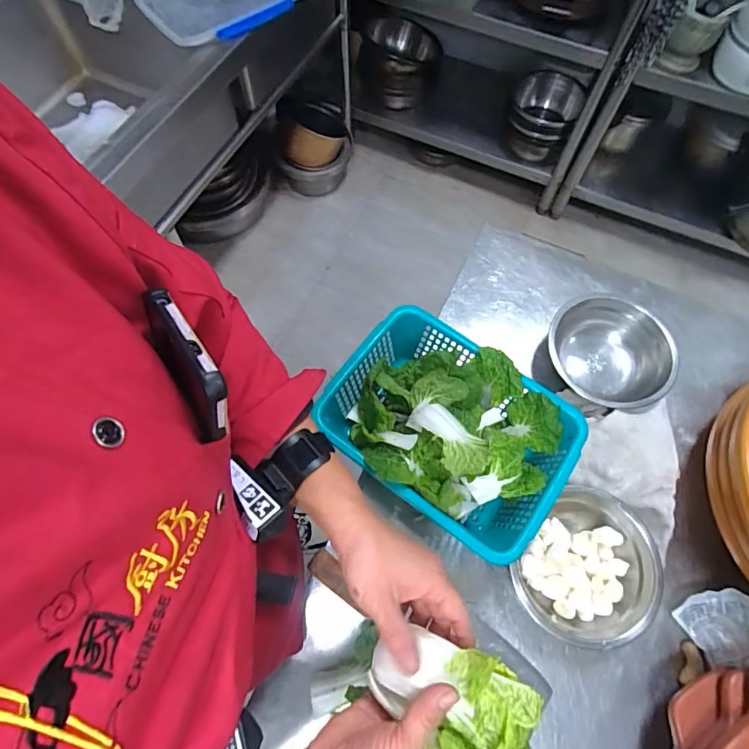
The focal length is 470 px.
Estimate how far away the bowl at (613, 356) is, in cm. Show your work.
Edge pixels: (548, 353), (677, 353)
Physical span ≈ 18.6 cm
Span in the image = 677 - 548 = 129 px
Depth = focal length * physical span / span in the image = 470 * 18.6 / 129 = 67.8 cm
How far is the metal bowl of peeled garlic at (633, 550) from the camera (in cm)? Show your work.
Edge pixels: (631, 509), (545, 631)
Physical span ≈ 17.9 cm
Span in the image = sqrt((631 - 545)^2 + (631 - 509)^2) = 149 px
Depth = focal length * physical span / span in the image = 470 * 17.9 / 149 = 56.5 cm
